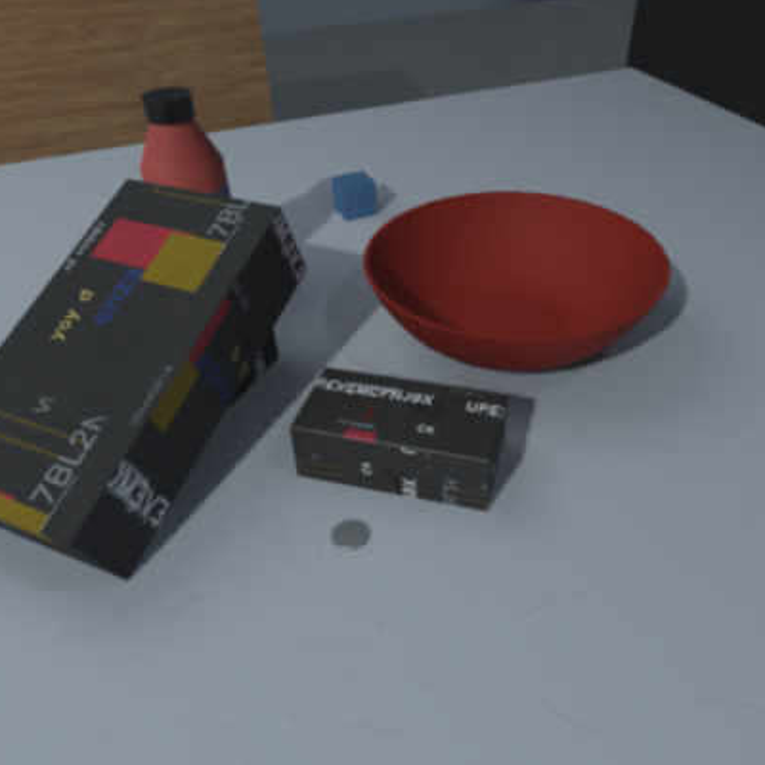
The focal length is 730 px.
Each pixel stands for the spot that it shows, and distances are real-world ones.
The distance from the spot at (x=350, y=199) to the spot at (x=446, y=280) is 143 millimeters.
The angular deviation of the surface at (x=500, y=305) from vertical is 90 degrees.
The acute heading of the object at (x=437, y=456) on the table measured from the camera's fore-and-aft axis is 71 degrees.
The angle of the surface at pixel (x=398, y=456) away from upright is 1 degree.
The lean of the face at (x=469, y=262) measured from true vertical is 48 degrees.
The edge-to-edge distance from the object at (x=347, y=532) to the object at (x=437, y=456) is 22 millimeters.
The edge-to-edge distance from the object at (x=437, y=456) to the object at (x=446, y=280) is 24 millimeters.
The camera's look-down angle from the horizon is 38 degrees.
